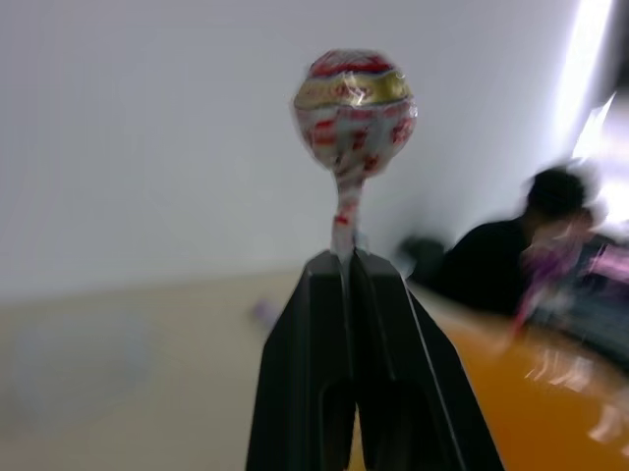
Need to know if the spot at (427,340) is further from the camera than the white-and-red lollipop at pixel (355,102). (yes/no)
no
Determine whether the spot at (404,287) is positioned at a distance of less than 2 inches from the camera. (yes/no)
no
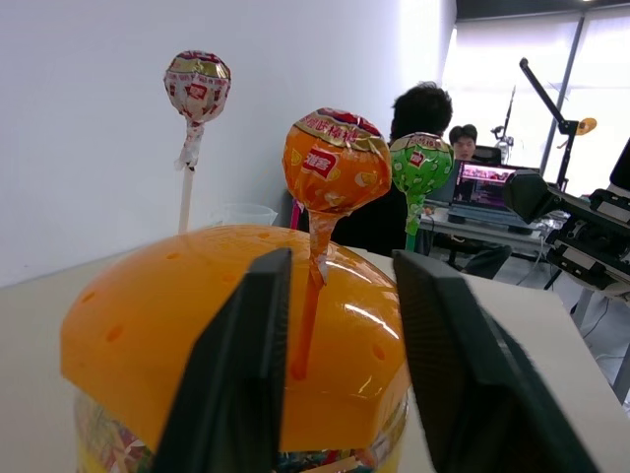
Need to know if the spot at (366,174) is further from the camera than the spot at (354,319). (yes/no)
no
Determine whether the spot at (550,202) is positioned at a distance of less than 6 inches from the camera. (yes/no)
no
